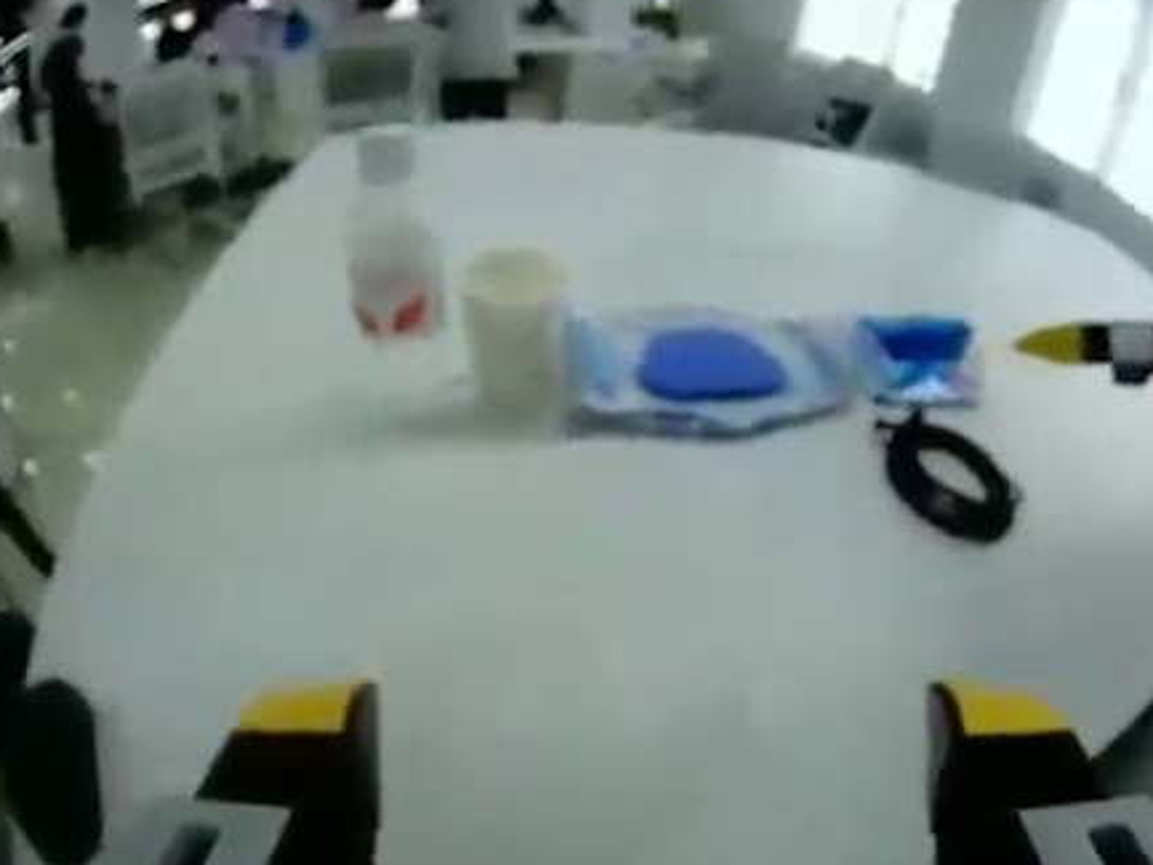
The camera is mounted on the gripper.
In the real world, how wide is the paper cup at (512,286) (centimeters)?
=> 5.9 centimeters
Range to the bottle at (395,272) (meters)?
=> 0.268 meters
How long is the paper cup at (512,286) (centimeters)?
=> 10.6 centimeters
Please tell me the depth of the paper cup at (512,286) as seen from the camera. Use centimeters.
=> 31.9 centimeters
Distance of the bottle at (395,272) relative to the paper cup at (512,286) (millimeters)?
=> 74 millimeters
